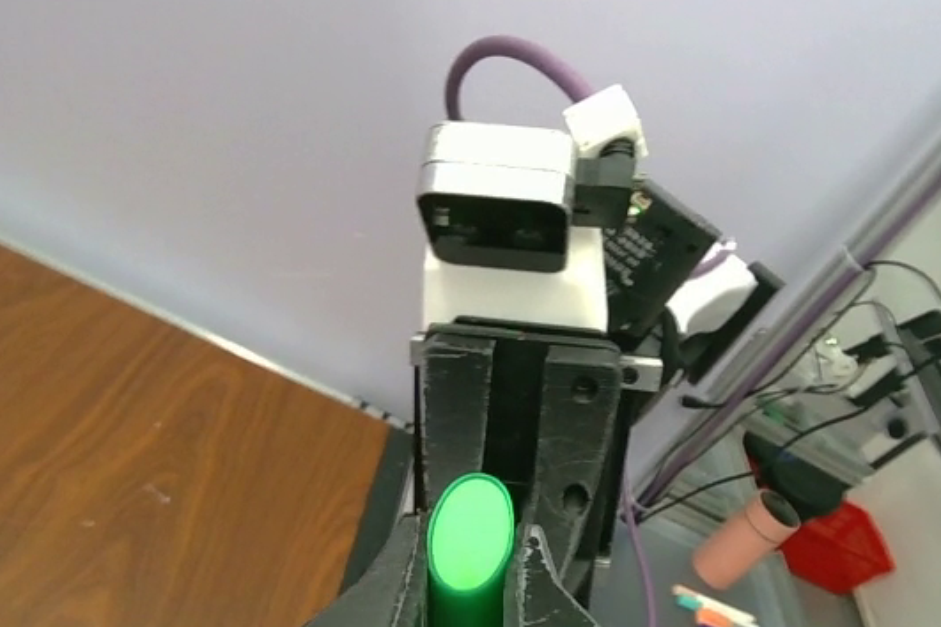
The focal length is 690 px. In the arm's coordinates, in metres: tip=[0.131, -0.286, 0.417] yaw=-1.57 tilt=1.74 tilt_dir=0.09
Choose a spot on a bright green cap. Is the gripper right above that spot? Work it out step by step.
Bright green cap: at (468, 558)
Where the gripper would land: below the image
Error right in the image ≈ -0.009 m
Error up in the image ≈ -0.024 m, after correcting for the viewing angle (in raw pixels, the point is above the landing spot)
Image right, in the arm's axes = (cos(yaw), sin(yaw)) = (cos(-1.57), sin(-1.57)) = (0.001, -1.000)
Image up, in the arm's axes = (-sin(yaw), cos(yaw)) = (1.000, 0.001)
Move = error right · image right + error up · image up = -0.009 · (0.001, -1.000) + (-0.024) · (1.000, 0.001) = (-0.024, 0.009) m
Goal = tip + move = (0.131, -0.286) + (-0.024, 0.009) = (0.107, -0.277) m
Length of the move = √((-0.024)² + 0.009²) = 0.026 m
Lined up (within 0.02 m)? 0.026 ≥ 0.02, so no
